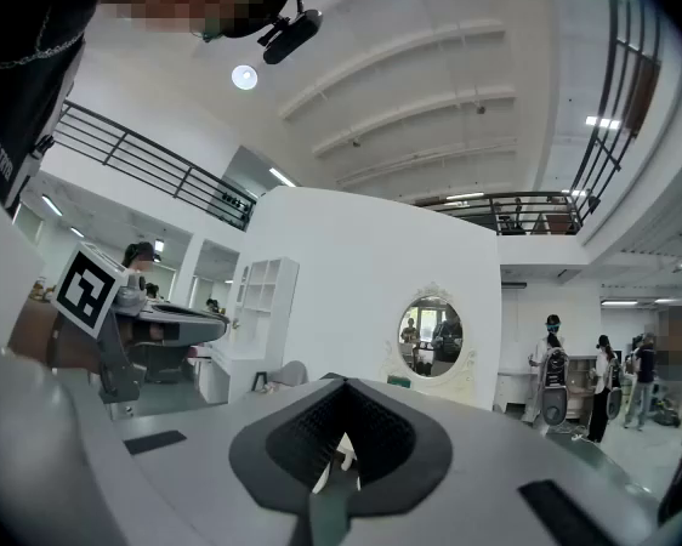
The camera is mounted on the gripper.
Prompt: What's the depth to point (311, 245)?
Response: Approx. 2.19 m.

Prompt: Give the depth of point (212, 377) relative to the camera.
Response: Approx. 1.76 m.

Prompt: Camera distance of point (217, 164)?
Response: Approx. 3.23 m.

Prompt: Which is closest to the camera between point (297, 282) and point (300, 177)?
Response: Point (297, 282).

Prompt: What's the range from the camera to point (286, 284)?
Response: Approx. 2.07 m.

